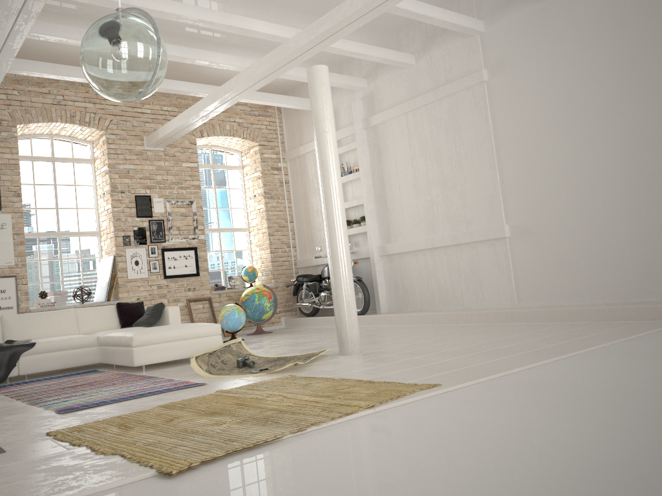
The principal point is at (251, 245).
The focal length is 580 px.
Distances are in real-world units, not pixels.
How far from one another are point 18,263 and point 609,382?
778 cm

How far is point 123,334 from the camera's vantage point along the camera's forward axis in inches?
261

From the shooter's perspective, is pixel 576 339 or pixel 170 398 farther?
pixel 576 339

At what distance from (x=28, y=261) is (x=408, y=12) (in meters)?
6.90

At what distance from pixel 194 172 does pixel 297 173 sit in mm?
2272

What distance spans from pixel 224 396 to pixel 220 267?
24.1ft

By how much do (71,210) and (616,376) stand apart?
27.9 feet

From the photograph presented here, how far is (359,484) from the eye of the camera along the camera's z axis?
218cm

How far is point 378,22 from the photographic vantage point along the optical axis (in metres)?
9.11

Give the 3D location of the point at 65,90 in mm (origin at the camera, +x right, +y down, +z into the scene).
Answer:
(-3073, -2552, 9524)

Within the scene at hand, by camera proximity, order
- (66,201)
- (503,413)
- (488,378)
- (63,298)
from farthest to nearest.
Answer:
1. (66,201)
2. (63,298)
3. (488,378)
4. (503,413)

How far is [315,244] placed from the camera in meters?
11.4

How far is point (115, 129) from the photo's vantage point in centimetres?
993

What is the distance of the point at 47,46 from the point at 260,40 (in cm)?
331

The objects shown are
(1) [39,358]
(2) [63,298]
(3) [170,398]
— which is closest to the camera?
(3) [170,398]

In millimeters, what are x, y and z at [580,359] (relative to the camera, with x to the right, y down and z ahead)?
(2523, 877, 4415)

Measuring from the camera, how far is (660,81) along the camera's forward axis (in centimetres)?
646

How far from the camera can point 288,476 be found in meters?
2.36

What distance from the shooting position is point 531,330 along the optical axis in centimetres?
652

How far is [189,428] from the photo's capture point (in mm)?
3306

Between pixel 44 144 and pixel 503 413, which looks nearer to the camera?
pixel 503 413

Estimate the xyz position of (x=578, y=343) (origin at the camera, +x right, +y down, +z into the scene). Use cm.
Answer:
(291, 88, 513)

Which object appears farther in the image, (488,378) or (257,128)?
(257,128)
